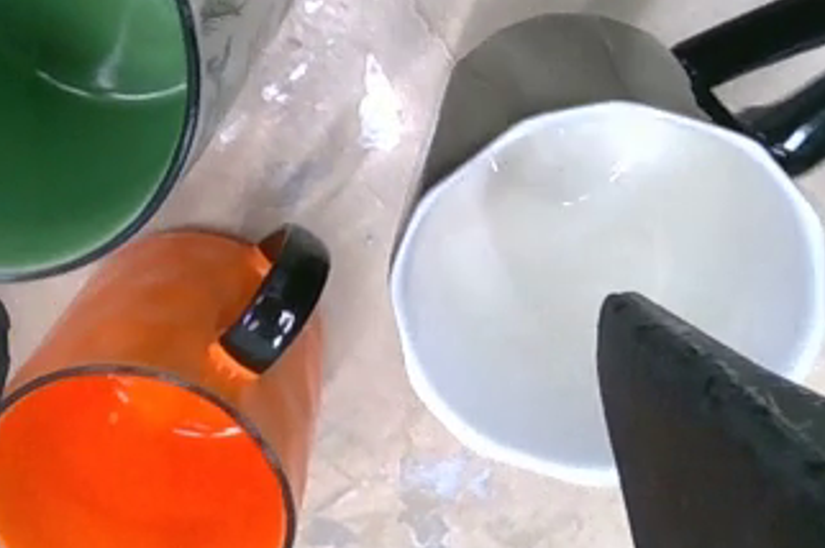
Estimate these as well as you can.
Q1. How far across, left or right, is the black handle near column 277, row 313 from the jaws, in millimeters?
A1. Left by 11 millimeters

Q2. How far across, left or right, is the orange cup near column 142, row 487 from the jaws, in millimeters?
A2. Left by 60 millimeters

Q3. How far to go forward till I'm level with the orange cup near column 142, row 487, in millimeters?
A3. 54 millimeters

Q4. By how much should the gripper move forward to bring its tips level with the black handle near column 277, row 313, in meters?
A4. 0.06 meters

